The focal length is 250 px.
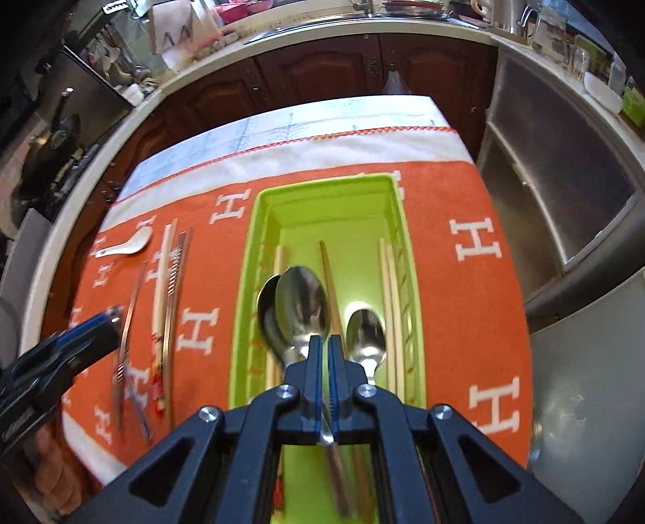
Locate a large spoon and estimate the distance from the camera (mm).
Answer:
(302, 302), 174 mm

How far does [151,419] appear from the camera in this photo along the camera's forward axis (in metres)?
0.18

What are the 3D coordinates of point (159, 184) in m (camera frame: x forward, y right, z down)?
(0.352, -0.299, -0.170)

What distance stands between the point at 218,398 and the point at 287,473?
8.7 cm

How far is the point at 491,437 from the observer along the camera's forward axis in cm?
12.4

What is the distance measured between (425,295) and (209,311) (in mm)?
195

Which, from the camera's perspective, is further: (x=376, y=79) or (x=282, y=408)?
(x=376, y=79)

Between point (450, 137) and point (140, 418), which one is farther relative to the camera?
point (450, 137)

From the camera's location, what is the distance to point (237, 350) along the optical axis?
14.7 centimetres

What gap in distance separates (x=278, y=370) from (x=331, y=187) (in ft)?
0.51

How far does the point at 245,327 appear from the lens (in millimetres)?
160

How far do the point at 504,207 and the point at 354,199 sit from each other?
2.397 feet

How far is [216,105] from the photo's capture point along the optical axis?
24.66 inches

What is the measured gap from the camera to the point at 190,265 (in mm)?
248

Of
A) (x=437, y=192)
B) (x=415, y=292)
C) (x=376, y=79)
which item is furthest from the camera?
(x=376, y=79)

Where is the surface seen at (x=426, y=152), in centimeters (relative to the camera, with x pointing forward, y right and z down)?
(25.1, 12.4, -15.1)

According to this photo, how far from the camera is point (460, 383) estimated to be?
5.90 inches

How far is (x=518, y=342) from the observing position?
0.490 feet
